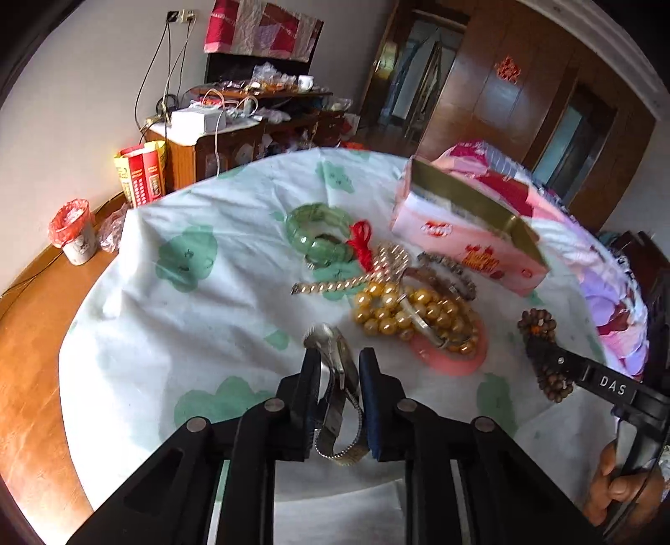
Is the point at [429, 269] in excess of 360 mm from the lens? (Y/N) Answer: N
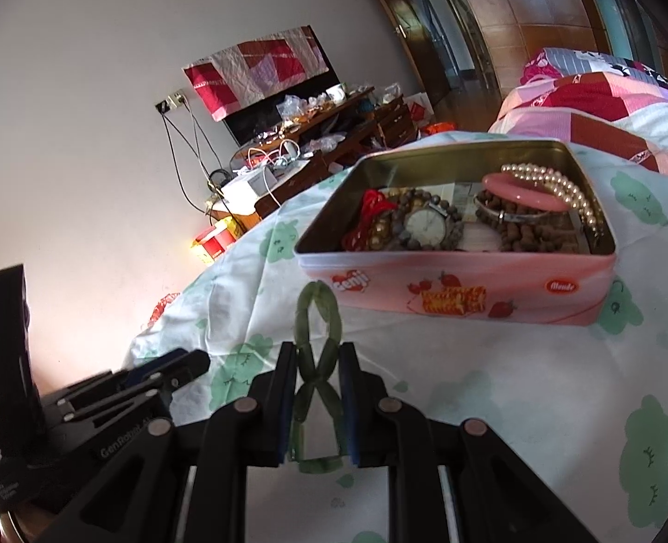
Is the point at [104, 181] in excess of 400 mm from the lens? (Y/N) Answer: Y
